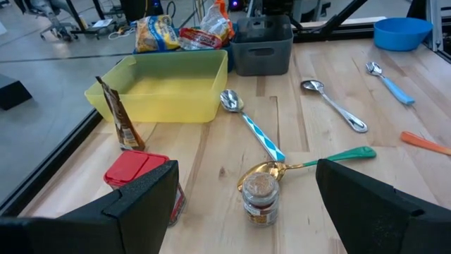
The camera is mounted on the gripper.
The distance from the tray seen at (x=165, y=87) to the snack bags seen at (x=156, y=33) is 14.2 cm.
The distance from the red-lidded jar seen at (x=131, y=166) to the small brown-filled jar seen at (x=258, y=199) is 14.1 cm.
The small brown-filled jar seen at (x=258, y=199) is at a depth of 23.4 cm.
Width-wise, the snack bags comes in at 10.0 cm.
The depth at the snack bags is 56.4 cm.
